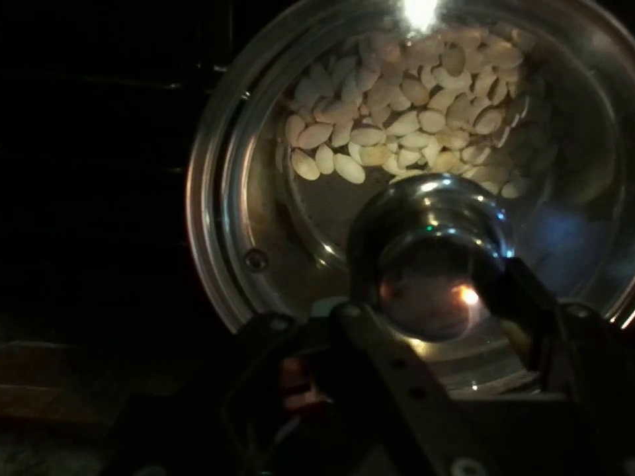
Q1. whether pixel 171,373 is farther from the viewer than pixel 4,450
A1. Yes

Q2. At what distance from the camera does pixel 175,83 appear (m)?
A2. Roughly 0.311 m

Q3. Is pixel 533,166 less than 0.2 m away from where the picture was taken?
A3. No

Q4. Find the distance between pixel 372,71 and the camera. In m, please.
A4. Roughly 0.252 m

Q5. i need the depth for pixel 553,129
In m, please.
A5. Roughly 0.252 m

